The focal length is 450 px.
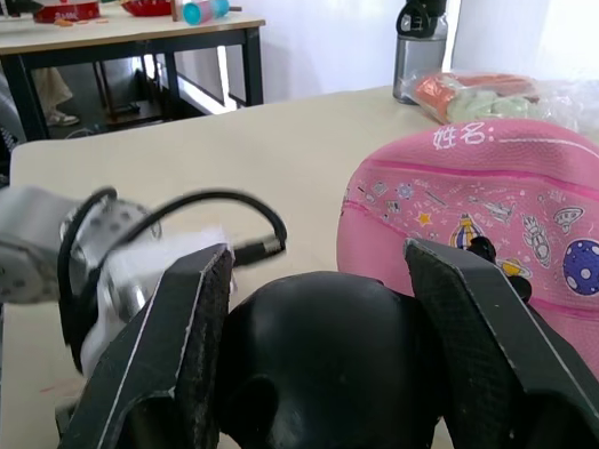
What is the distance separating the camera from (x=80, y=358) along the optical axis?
20.2cm

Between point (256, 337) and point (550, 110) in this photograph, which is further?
point (550, 110)

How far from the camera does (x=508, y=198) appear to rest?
0.254 m

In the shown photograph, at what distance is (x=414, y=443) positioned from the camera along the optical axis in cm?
6.8

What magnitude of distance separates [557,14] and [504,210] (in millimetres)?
624

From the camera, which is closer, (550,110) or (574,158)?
(574,158)

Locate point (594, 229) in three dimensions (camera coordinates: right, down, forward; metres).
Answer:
(0.135, 0.002, 0.210)

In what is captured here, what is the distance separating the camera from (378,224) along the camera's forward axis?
0.272 metres

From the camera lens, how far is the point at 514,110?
1.947ft

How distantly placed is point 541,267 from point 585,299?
0.028 meters

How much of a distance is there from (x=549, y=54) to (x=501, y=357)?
0.821 m

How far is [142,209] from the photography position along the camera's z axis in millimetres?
251

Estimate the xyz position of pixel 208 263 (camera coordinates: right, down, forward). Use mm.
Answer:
(-17, 7, 81)

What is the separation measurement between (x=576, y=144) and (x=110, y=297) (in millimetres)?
232

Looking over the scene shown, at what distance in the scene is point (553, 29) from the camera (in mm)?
721

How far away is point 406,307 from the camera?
0.272 feet

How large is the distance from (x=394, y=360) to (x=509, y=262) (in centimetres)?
19.5

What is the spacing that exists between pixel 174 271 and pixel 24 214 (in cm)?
20.2

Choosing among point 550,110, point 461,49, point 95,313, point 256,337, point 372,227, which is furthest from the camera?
point 461,49

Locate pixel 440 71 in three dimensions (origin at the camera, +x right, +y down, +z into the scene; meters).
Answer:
(0.232, -0.253, 0.753)

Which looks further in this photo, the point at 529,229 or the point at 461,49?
the point at 461,49

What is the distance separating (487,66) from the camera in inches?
32.91

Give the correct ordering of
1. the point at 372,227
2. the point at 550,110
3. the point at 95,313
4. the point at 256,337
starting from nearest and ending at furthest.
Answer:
1. the point at 256,337
2. the point at 95,313
3. the point at 372,227
4. the point at 550,110
